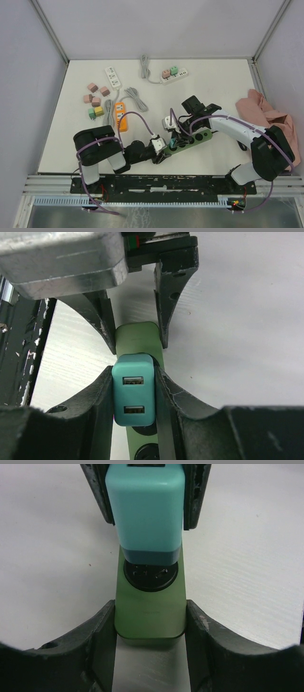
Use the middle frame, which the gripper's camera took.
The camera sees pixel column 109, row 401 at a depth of 10.4 cm.
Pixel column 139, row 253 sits 11.7 cm from the camera.
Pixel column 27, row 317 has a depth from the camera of 23.2 cm.
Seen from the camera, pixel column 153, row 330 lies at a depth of 20.2 cm.
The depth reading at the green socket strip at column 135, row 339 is 20.1 cm.
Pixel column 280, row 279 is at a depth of 22.7 cm.
